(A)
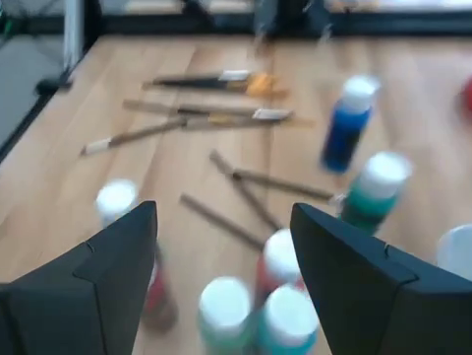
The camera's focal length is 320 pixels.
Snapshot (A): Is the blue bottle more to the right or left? right
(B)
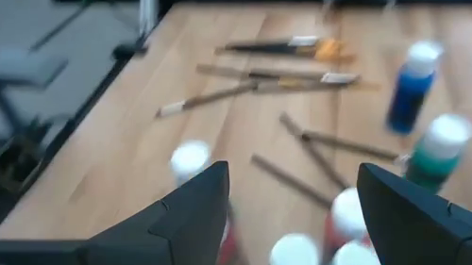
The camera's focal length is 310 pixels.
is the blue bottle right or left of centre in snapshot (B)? right
